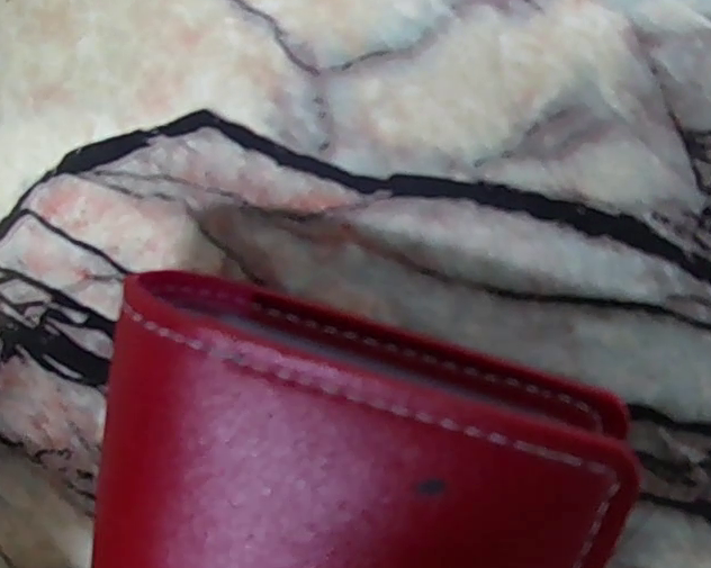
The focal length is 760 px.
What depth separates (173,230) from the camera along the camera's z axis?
11.8 centimetres

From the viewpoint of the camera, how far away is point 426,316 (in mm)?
109

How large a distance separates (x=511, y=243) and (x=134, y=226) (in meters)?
0.060

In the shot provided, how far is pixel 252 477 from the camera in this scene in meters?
0.092

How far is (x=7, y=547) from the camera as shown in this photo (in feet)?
0.454

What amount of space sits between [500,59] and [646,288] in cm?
3.8

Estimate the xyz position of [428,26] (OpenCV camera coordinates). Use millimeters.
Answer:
(10, -37, 104)

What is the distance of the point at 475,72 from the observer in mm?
103

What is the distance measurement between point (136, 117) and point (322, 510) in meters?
0.069

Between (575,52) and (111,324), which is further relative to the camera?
(111,324)

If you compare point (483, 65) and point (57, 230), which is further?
point (57, 230)

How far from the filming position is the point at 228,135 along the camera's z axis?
114mm

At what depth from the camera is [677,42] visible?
9.4 cm

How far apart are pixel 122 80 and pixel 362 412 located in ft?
0.228

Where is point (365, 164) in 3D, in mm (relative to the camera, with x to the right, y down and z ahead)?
(1, -17, 109)

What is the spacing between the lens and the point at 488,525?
0.087 metres

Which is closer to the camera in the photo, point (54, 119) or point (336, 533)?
point (336, 533)

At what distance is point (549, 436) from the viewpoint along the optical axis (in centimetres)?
8.6

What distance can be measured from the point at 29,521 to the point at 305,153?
3.57 inches

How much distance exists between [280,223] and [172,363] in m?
0.030

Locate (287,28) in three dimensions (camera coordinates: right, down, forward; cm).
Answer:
(-1.0, -3.9, 10.9)
